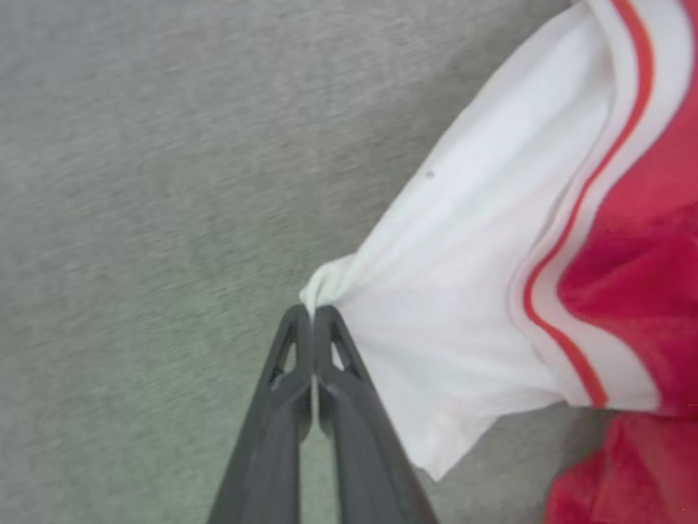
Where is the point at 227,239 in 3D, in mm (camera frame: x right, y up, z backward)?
(-45, 8, -149)

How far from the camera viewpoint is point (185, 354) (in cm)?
14.8

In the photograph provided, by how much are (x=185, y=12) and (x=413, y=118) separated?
9.7cm

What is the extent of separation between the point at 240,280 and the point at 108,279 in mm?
50

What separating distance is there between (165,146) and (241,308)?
0.067 m

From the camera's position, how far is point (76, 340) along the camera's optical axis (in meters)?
0.145

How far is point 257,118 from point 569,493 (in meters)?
0.177

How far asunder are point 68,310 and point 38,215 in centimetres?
3.8

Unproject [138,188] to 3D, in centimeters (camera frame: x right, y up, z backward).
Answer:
(-7.9, 2.7, -14.7)

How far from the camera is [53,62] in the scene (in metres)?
0.145

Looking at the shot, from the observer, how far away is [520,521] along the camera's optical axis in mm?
160

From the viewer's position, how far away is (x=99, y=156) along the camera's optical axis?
14.6 cm

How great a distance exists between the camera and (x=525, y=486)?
15.9cm

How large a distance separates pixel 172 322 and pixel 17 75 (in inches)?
4.51

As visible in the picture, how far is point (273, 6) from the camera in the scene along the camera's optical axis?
0.499 feet

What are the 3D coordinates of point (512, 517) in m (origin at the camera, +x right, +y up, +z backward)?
(0.061, -0.096, -0.159)

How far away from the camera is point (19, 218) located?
0.144 metres

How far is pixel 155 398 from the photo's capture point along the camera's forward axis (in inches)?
5.80
